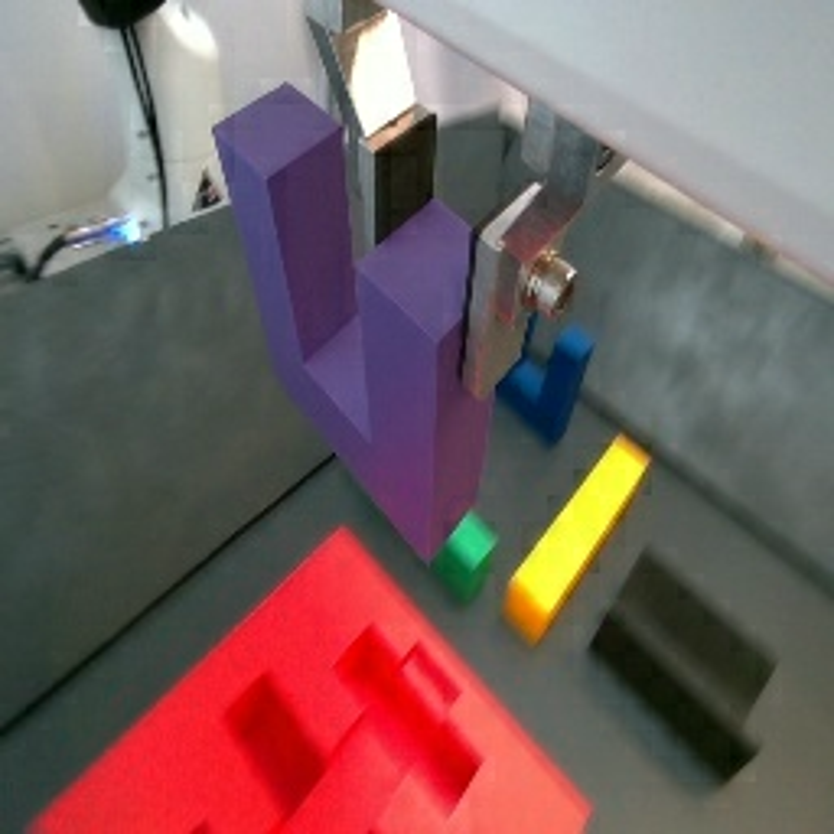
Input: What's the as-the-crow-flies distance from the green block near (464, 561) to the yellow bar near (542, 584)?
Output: Approx. 6.8 cm
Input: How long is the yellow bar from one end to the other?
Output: Approx. 20.8 cm
